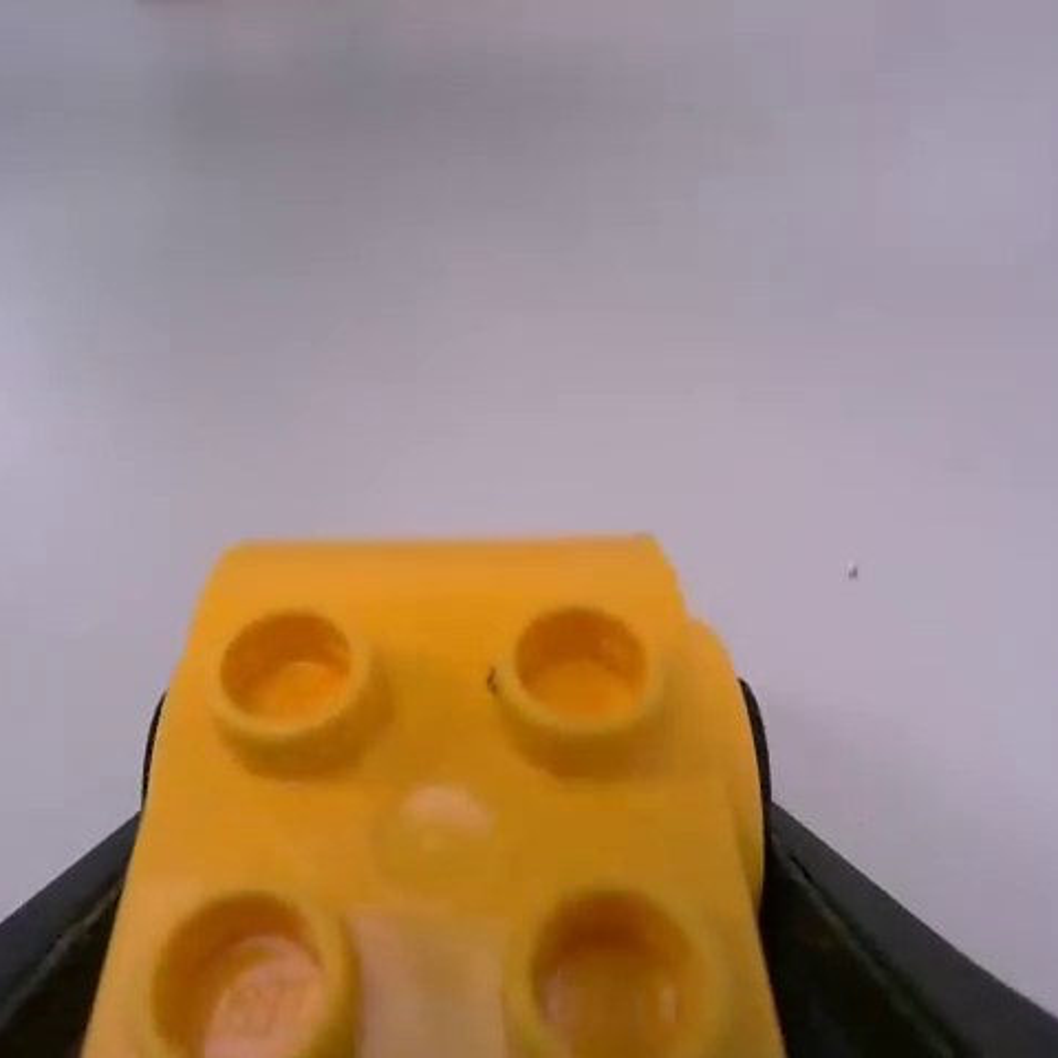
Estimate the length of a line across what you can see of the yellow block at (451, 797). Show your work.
Real size ~ 5.1 cm
Edges: (146, 797), (759, 797)
Apparent size = 759 - 146 = 613 px
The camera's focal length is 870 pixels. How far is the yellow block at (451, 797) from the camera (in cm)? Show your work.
Depth = focal length * real size / apparent size = 870 * 5.1 / 613 = 7.2 cm
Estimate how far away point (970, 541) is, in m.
0.136
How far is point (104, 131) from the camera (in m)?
0.265
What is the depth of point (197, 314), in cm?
19.5
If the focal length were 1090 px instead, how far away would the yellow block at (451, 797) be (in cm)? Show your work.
Depth = focal length * real size / apparent size = 1090 * 5.1 / 613 = 9.1 cm
